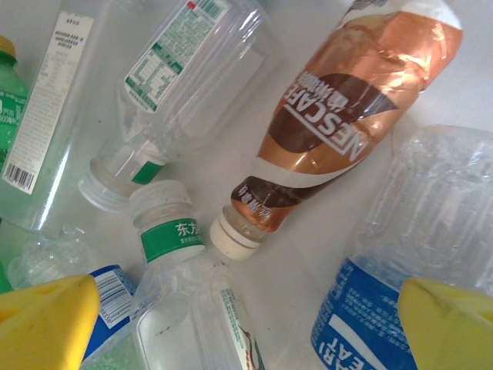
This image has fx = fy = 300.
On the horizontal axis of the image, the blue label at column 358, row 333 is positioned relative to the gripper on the right.
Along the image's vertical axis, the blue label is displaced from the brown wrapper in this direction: down.
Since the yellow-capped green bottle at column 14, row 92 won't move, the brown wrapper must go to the left in the image to meet it.
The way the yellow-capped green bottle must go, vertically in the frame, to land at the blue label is down.
